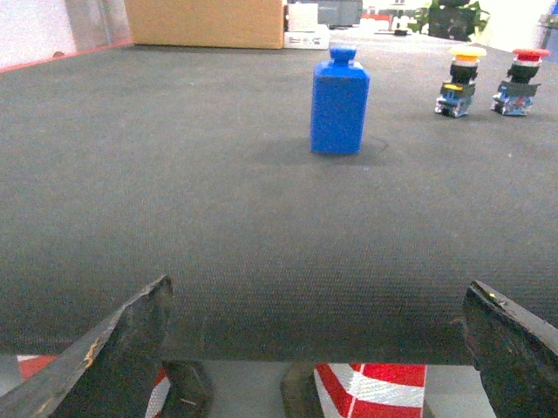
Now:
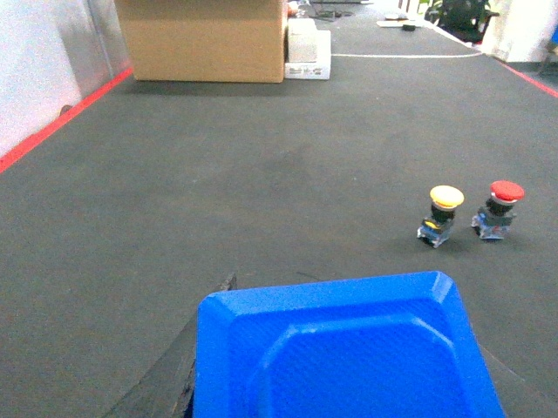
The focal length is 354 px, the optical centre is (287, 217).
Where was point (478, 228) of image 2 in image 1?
[499, 106]
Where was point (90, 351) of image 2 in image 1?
[64, 160]
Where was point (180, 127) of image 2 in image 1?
[178, 63]
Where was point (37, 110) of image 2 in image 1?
[28, 41]
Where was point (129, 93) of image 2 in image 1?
[126, 49]
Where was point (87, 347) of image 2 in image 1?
[61, 158]
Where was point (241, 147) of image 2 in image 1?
[241, 72]
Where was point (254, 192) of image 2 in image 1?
[256, 90]
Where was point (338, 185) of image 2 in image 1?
hidden
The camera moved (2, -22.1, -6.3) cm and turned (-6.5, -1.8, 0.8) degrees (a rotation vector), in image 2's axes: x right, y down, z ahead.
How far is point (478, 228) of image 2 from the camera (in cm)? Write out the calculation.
Match in image 1: (499, 106)
Lens distortion: small
With the camera's turn undone = (499, 106) rotated by (6.5, 1.8, -0.8) degrees = (522, 54)
Disparity in y = 54 - 228 = -174 px
Pixels from centre = 54 - 217 = -163 px
Depth = (focal length * move down - pixels from centre * move ahead) / disparity = (354 * (-22.1) - (-163) * (-6.3)) / (-174) = (-7823.4 - 1026.9) / (-174) = -8850.3 / (-174) = 50.9 cm
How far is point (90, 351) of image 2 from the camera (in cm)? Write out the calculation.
Match in image 1: (64, 160)
Lens distortion: small
With the camera's turn undone = (64, 160) rotated by (6.5, 1.8, -0.8) degrees = (73, 122)
Disparity in y = 122 - 351 = -229 px
Pixels from centre = 122 - 217 = -95 px
Depth = (focal length * move down - pixels from centre * move ahead) / disparity = (354 * (-22.1) - (-95) * (-6.3)) / (-229) = (-7823.4 - 598.5) / (-229) = -8421.9 / (-229) = 36.8 cm
